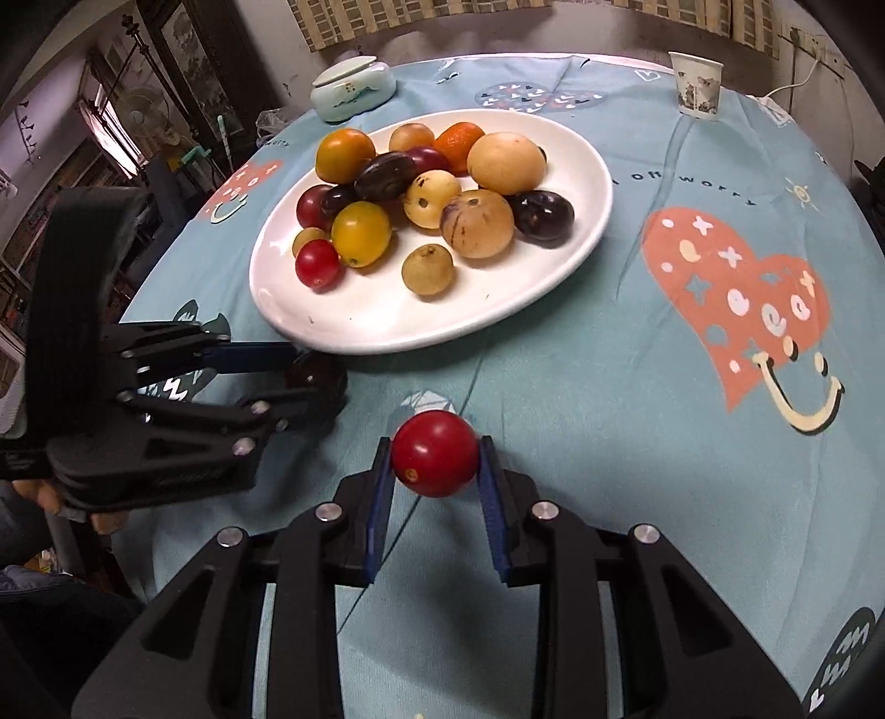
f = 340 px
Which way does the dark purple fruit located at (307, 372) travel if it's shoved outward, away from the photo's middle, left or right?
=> Left.
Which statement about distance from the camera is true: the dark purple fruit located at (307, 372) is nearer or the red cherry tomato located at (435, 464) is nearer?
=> The red cherry tomato is nearer.
